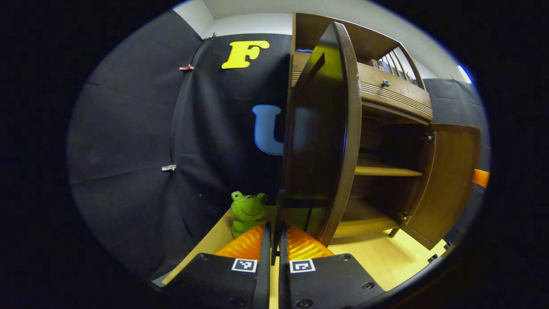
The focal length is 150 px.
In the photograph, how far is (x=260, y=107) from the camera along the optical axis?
76.4 centimetres

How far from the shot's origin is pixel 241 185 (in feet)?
2.789

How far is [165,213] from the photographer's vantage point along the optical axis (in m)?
0.600

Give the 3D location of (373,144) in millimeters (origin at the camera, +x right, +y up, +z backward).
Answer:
(545, 62, -648)

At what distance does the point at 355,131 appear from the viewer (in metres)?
0.084

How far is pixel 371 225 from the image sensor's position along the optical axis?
1.450 ft

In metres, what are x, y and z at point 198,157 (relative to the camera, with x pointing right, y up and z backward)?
(-0.465, -0.022, -0.779)

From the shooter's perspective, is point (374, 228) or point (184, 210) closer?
point (374, 228)

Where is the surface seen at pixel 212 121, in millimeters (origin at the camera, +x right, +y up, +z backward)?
(-362, 218, -762)

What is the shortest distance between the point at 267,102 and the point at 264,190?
0.598 m

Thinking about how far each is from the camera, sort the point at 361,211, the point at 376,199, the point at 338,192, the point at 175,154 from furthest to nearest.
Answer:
the point at 175,154 → the point at 376,199 → the point at 361,211 → the point at 338,192

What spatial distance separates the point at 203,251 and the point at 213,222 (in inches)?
22.94

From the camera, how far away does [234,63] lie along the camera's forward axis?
0.714 m

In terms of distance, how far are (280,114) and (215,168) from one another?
530mm

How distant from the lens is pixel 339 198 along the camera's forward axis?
9.1 centimetres

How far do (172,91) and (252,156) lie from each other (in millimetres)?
675

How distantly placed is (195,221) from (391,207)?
1235 millimetres

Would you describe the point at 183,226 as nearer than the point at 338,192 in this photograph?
No

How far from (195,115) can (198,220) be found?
81.5cm

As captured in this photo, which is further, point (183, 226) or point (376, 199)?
point (183, 226)

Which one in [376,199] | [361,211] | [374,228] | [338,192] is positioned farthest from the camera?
[376,199]

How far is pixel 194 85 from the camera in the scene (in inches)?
27.63

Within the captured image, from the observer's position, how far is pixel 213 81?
0.722 meters
